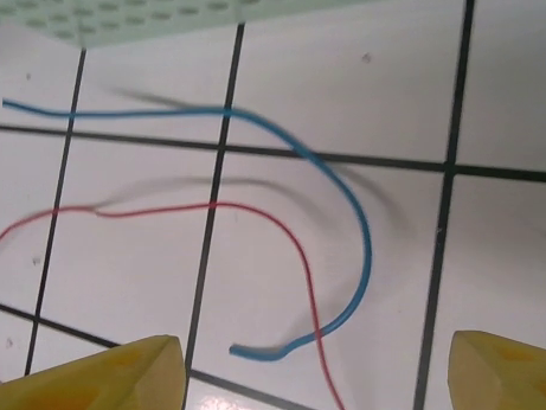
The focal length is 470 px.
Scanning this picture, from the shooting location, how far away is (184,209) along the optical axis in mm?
219

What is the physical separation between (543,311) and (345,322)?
69mm

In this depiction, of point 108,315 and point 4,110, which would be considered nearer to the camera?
point 108,315

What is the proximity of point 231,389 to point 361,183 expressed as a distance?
102 millimetres

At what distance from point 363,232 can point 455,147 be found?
0.046 meters

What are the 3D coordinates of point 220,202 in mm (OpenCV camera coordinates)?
(-23, -1, 210)

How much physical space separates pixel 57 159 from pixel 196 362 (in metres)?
0.135

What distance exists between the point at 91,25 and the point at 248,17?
0.244 ft

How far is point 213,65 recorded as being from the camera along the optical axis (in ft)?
0.713

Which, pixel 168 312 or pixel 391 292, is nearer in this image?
pixel 391 292

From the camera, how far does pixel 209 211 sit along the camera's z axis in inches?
8.37

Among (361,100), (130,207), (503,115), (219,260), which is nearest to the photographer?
(503,115)

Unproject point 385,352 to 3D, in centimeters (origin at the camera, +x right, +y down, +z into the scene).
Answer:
(4.2, 5.4, 17.2)

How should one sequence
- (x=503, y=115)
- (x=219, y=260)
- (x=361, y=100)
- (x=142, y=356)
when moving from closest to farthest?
1. (x=142, y=356)
2. (x=503, y=115)
3. (x=361, y=100)
4. (x=219, y=260)

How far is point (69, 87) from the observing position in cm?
26.1

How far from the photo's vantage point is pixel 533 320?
0.150m

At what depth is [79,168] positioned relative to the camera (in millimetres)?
252

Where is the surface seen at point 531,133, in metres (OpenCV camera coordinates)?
(0.089, -0.025, 0.154)

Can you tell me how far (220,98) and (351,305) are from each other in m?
0.108

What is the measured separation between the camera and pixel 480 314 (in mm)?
158

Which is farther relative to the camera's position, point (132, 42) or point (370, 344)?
point (132, 42)

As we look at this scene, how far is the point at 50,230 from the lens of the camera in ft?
0.849

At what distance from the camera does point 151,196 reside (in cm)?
22.8
